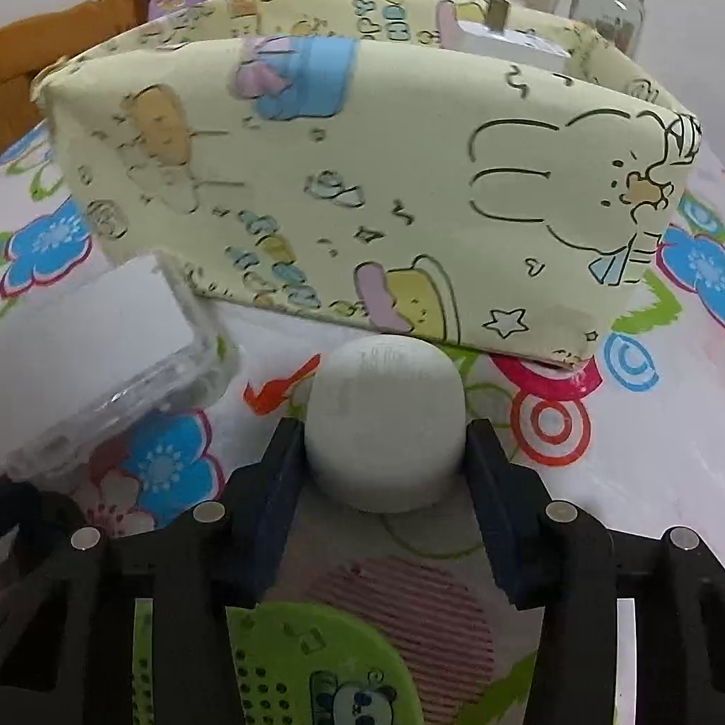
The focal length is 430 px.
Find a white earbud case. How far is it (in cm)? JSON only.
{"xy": [383, 430], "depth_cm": 10.7}
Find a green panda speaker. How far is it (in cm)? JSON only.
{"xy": [318, 680], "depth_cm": 7.6}
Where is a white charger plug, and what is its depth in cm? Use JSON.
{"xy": [509, 39], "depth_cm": 13.3}
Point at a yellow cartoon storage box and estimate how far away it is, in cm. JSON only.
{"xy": [374, 195], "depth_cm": 10.0}
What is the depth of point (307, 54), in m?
0.075
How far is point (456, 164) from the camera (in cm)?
8.8
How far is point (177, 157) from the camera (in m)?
0.100
